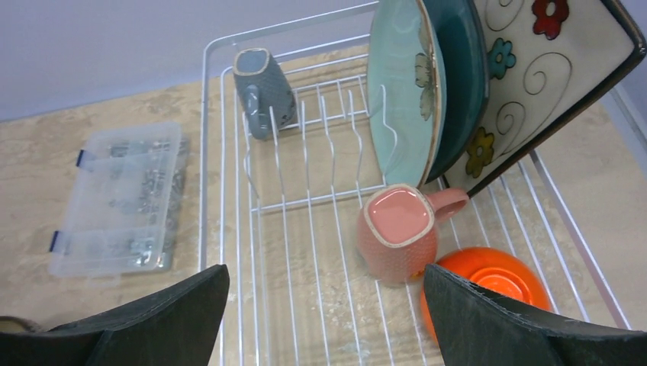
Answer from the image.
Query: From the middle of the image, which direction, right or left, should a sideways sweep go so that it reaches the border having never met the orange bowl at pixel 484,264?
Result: left
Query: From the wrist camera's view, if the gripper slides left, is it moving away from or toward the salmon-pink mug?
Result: away from
